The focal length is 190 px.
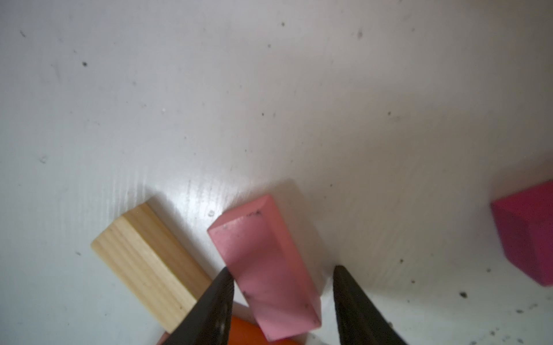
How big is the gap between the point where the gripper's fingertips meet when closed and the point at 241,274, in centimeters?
2.1

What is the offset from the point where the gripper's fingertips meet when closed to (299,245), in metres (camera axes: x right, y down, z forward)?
(0.009, -0.015, 0.002)

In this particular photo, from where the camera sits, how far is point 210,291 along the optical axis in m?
0.08

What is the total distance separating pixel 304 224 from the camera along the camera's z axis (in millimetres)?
94

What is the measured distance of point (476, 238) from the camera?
88mm

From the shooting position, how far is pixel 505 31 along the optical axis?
6.9cm

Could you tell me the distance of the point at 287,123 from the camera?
0.08 metres

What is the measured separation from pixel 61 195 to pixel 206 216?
78 millimetres

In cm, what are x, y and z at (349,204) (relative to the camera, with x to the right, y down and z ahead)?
(3.2, 1.5, 9.0)

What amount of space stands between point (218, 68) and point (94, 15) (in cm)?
5.5

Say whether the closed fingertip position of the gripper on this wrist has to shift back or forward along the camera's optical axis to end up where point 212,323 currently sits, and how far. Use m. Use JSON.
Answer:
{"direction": "back", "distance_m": 0.024}

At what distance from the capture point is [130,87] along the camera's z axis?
0.08 m

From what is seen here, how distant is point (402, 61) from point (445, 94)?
0.069 ft

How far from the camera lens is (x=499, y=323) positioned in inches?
3.79

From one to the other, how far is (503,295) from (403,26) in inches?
4.91

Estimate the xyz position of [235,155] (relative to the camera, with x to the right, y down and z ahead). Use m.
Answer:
(-0.021, -0.006, 0.088)

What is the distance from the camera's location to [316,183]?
8.9cm

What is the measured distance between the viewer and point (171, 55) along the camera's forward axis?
0.08m

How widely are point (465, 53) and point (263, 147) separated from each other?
8.4 centimetres

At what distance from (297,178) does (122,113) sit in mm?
84

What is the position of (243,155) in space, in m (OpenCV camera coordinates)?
(-0.017, -0.006, 0.088)

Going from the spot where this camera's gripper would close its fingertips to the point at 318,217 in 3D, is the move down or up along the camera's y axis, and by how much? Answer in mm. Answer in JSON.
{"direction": "up", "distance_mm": 29}
